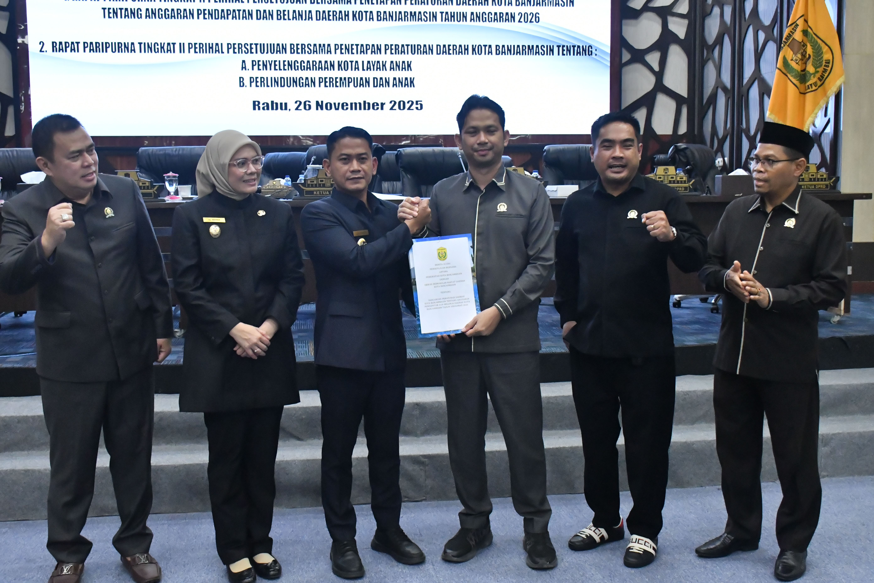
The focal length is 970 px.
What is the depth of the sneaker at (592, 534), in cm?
383.9
